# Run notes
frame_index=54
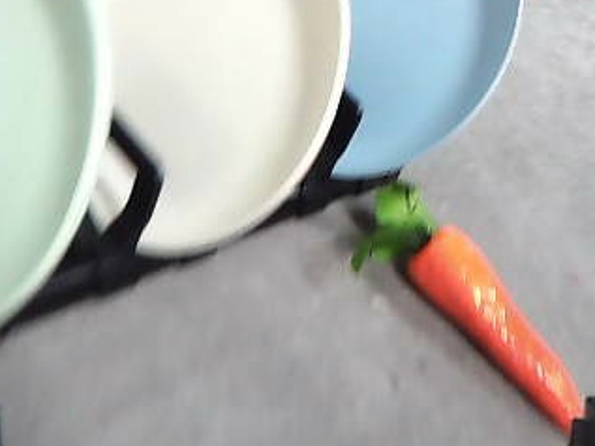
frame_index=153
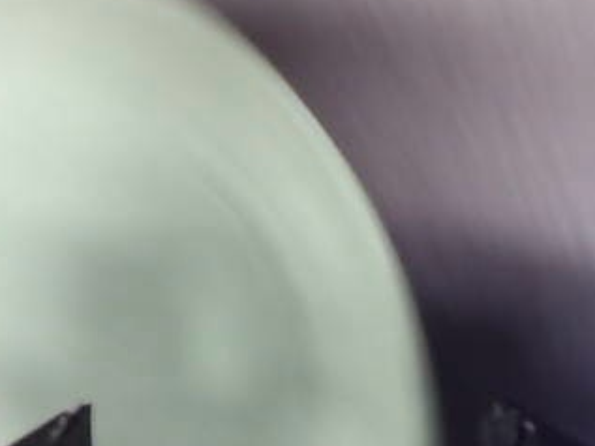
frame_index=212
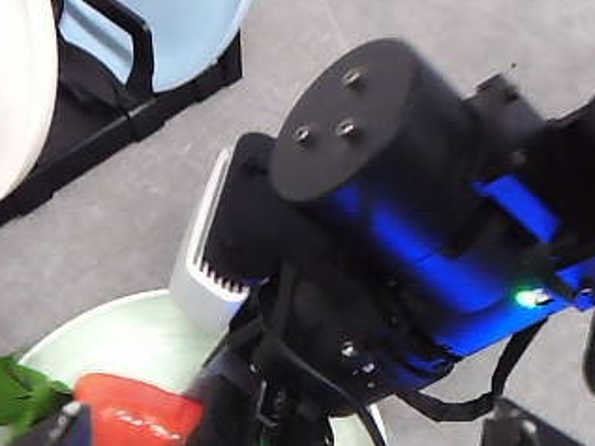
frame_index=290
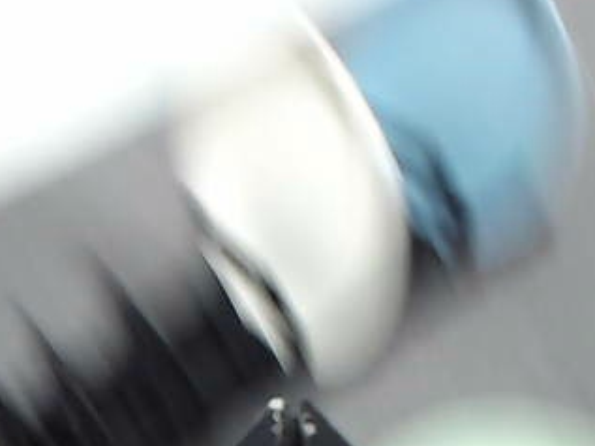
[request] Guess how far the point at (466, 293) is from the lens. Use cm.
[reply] approximately 60.9 centimetres
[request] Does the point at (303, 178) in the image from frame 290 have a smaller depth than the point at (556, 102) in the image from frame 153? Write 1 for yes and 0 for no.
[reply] 0
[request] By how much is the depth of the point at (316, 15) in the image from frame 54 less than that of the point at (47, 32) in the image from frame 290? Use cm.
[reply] 36.5 centimetres
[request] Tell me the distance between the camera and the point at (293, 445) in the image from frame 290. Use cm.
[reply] approximately 11.3 centimetres
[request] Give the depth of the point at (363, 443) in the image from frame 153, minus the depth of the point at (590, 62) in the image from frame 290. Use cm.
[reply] -59.3 centimetres
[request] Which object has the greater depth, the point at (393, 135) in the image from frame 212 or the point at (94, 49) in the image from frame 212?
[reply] the point at (94, 49) in the image from frame 212
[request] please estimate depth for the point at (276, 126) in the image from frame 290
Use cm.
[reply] approximately 57.1 centimetres
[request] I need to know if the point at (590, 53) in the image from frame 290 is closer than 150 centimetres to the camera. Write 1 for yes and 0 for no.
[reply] 1
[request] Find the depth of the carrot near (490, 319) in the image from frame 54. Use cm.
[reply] approximately 48.7 centimetres
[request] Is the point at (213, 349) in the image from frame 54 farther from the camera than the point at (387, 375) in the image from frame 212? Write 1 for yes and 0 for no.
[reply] 1
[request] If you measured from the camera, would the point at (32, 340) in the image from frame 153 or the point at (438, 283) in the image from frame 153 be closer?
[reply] the point at (438, 283) in the image from frame 153
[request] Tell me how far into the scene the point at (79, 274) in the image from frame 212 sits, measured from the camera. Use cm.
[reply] approximately 49.1 centimetres
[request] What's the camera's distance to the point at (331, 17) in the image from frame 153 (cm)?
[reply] approximately 17.2 centimetres
